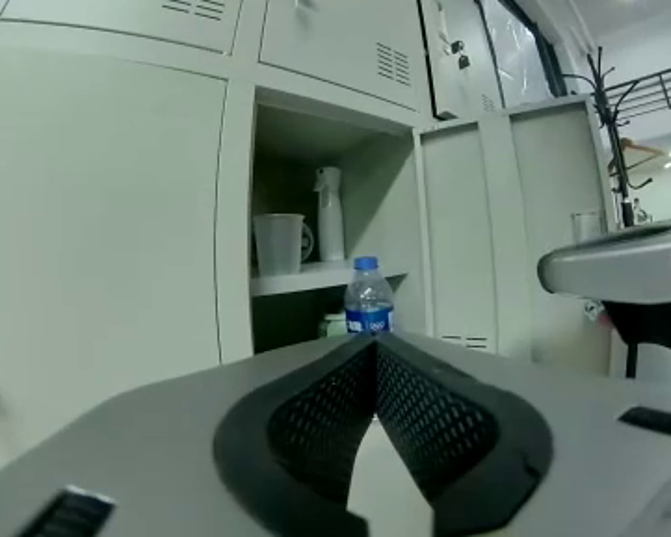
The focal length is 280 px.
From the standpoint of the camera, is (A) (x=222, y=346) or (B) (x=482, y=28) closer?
(A) (x=222, y=346)

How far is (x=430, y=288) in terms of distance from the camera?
0.398 meters

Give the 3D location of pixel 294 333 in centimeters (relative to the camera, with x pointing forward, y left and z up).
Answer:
(63.9, 9.0, -14.4)

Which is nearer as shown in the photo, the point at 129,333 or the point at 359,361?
the point at 359,361

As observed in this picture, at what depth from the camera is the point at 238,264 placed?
26.5cm

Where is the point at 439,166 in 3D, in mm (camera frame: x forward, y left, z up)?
(368, -151, 145)

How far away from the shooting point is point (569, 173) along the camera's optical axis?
0.862 feet

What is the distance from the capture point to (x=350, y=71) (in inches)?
12.08

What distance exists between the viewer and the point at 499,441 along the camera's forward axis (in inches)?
1.87

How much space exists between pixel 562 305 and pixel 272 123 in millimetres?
495

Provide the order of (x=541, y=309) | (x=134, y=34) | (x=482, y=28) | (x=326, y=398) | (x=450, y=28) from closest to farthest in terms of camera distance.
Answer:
(x=326, y=398) → (x=134, y=34) → (x=541, y=309) → (x=450, y=28) → (x=482, y=28)

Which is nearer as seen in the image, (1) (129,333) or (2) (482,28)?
(1) (129,333)

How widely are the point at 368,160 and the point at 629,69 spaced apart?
583.9cm

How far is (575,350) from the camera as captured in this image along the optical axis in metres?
0.287

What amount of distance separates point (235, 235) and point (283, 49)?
0.219 m

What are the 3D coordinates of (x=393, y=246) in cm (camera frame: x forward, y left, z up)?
(47.4, -9.8, 3.6)

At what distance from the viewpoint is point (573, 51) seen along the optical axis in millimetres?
3210

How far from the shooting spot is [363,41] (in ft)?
1.023

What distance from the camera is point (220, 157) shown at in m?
0.245

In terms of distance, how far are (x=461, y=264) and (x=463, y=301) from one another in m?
0.053

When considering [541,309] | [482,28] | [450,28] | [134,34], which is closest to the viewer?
[134,34]

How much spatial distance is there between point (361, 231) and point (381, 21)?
384mm

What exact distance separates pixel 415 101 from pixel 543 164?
0.217 metres
